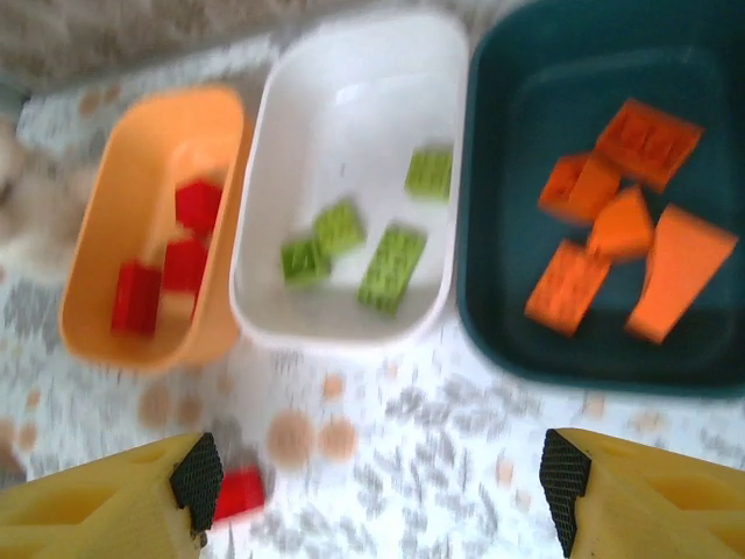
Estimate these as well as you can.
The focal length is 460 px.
> To keep clear of the red lego @ x=137, y=285, which way should the gripper head, right or left, from the camera's view?
Right
> If the red lego @ x=137, y=285 is the target, which direction of camera turn would worsen the aim, left or right?
Right
